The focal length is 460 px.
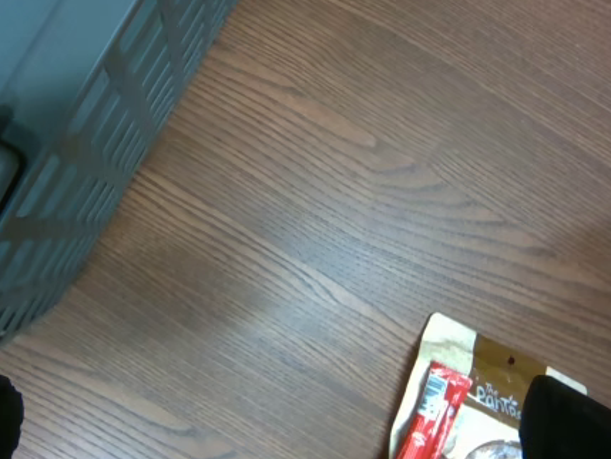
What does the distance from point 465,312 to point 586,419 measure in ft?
1.12

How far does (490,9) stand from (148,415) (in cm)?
45.8

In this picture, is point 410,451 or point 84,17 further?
point 410,451

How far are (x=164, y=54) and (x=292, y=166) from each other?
171 millimetres

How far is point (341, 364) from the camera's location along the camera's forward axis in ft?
1.29

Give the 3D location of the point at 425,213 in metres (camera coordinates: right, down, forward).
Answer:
(0.102, -0.014, 0.410)

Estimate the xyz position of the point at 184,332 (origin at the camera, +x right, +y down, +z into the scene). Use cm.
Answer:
(-10.0, 8.5, 37.1)

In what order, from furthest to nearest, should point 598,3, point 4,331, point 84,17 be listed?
point 598,3 > point 4,331 > point 84,17

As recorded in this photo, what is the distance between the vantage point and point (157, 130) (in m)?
0.35

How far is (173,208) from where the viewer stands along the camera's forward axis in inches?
14.73

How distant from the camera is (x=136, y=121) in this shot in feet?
0.85

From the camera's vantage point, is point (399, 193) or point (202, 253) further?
point (399, 193)

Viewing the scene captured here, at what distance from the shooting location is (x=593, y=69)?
1.454ft

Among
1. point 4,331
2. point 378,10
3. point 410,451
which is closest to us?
point 4,331

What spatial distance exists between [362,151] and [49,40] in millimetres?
296

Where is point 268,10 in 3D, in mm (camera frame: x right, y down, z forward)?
(-32, -186, 396)

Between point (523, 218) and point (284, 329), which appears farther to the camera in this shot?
point (523, 218)

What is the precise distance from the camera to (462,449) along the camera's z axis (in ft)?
1.23

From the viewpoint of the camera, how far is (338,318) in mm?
393

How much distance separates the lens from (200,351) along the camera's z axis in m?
0.37

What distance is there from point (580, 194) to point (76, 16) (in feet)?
1.43

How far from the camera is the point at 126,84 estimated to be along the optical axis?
0.20 metres

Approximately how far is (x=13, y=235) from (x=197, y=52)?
8.33 inches
